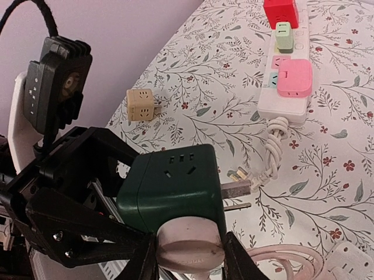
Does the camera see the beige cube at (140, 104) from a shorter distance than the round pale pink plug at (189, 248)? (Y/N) N.
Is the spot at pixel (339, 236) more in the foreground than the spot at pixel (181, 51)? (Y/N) Y.
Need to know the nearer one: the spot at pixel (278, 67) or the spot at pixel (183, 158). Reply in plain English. Between the spot at pixel (278, 67) and the spot at pixel (183, 158), the one that comes first in depth is the spot at pixel (183, 158).
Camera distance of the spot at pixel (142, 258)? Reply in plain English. The spot at pixel (142, 258) is at a depth of 0.067 m.
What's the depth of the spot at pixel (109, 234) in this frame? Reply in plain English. In this image, the depth of the spot at pixel (109, 234) is roughly 0.094 m.
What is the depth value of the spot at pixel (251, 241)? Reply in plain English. From the look of it, the spot at pixel (251, 241) is 0.250 m from the camera.
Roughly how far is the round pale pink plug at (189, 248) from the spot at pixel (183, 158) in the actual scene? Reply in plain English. Going straight from the round pale pink plug at (189, 248) to the spot at pixel (183, 158) covers 0.058 m.
